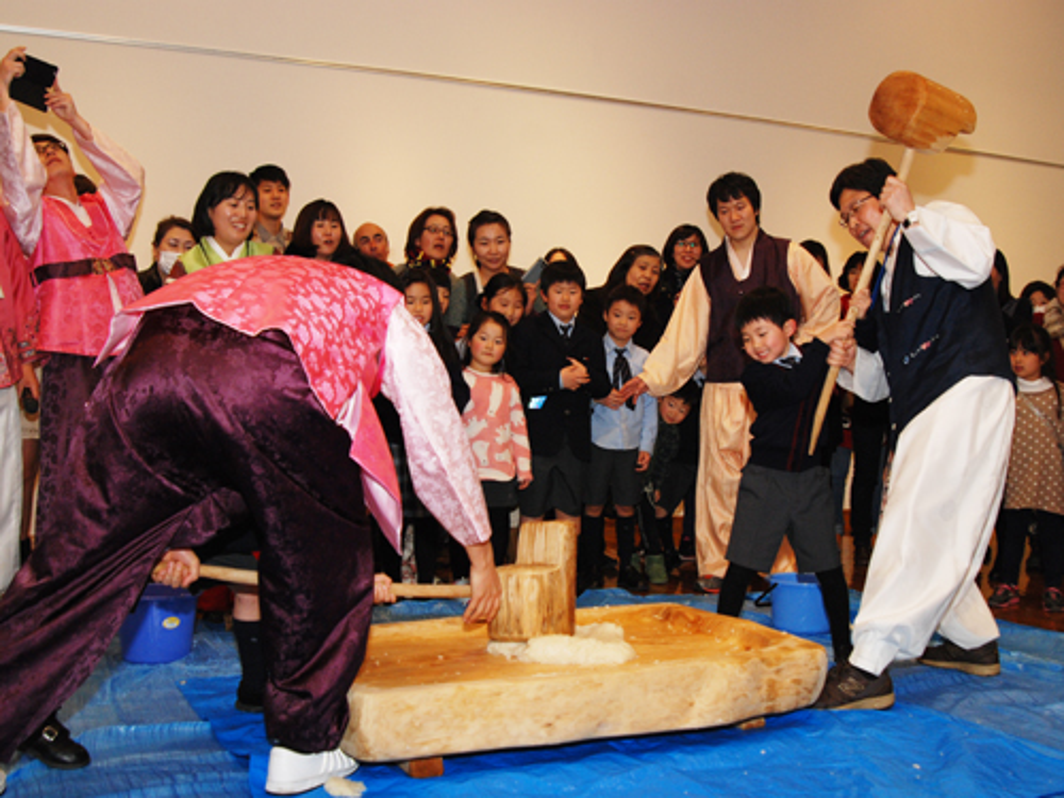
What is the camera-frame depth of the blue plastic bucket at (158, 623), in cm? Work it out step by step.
Edge pixels: (154, 583), (154, 663)
Actual span parallel to the image plane ≈ 26.5 cm
Apparent span = 663 - 583 = 80 px
Focal length ≈ 890 px
Depth = focal length × actual span / apparent span = 890 × 26.5 / 80 = 294.8 cm
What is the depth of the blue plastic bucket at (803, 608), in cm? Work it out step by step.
Edge pixels: (799, 573), (799, 635)
Actual span parallel to the image plane ≈ 24.7 cm
Apparent span = 635 - 573 = 62 px
Depth = focal length × actual span / apparent span = 890 × 24.7 / 62 = 354.6 cm
